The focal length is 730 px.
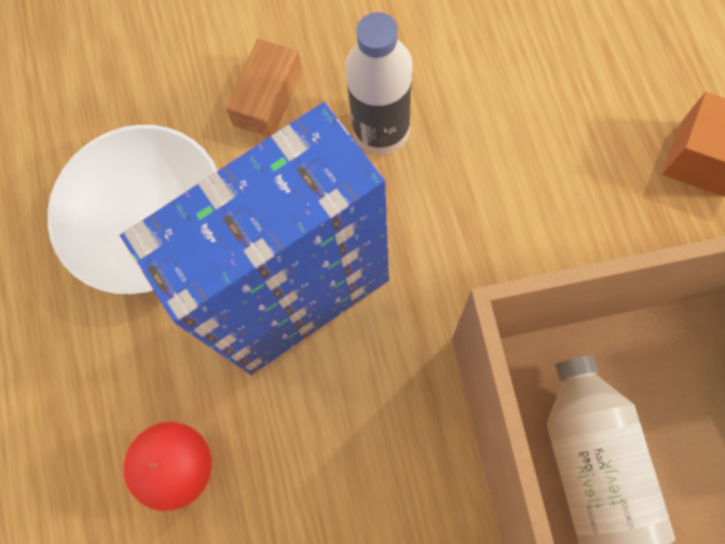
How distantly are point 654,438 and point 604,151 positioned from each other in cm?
25.3

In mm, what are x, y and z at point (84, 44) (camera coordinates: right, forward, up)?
(-278, 720, 227)

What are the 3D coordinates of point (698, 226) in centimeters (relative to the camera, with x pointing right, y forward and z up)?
(29.2, 64.1, 4.0)

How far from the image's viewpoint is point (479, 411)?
1.792ft

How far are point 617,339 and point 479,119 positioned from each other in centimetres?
23.2

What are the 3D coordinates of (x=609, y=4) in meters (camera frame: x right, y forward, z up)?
(0.236, 0.704, 0.255)

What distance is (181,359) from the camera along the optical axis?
2.065 feet

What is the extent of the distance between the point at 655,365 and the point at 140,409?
434mm

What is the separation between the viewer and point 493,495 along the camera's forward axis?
56.8 cm

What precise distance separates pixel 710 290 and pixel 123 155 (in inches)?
20.54

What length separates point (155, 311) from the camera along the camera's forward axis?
2.107 ft

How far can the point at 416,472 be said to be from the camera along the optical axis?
1.955 ft

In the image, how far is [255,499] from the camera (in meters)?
0.596

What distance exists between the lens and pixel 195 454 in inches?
21.93

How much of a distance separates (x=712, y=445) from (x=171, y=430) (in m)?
0.429

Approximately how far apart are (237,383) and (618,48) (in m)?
0.468

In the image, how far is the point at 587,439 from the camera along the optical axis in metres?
0.533

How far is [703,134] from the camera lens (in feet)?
1.981
